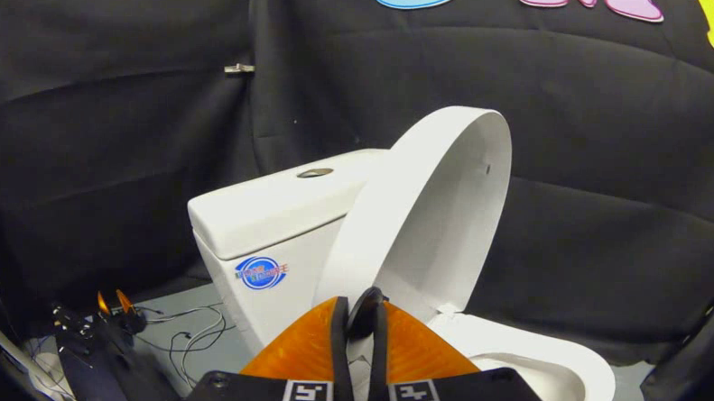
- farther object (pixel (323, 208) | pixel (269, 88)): pixel (269, 88)
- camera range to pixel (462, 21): 56.4 centimetres
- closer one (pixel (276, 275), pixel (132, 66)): pixel (276, 275)
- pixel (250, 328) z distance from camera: 29.4 centimetres
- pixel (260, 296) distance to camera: 28.5 centimetres
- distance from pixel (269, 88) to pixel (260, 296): 103.7 centimetres
